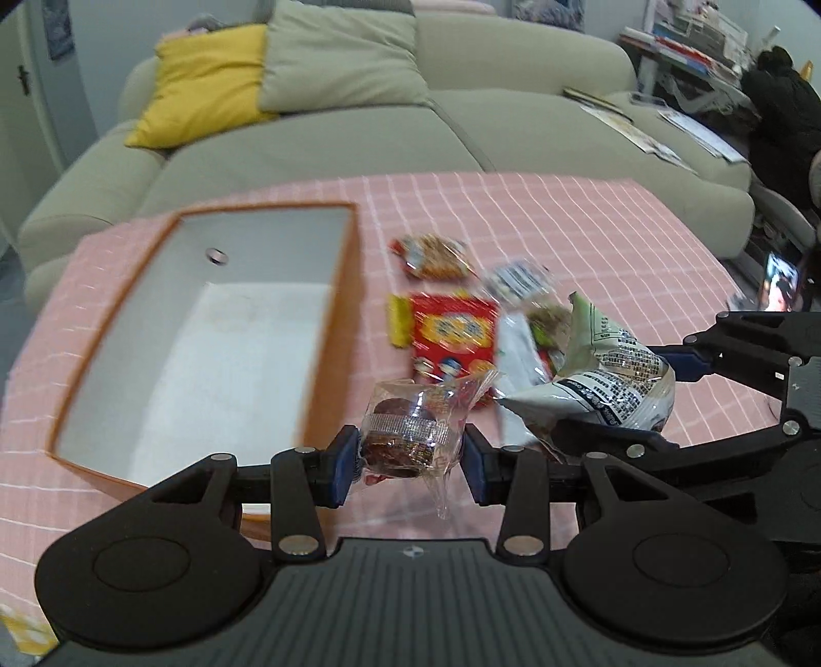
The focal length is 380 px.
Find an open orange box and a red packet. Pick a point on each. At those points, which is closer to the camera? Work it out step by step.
Open orange box: pixel (329, 329), depth ≈ 25.7 cm
Red packet: pixel (454, 334), depth ≈ 35.5 cm
Depths: 25.7 < 35.5
Closer: open orange box
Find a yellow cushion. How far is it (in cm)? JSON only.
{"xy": [206, 82], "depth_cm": 70.8}
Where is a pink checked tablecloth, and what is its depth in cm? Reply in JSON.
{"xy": [590, 231], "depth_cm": 52.4}
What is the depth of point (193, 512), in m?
0.063
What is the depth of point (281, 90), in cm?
72.6
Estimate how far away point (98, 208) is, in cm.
54.0
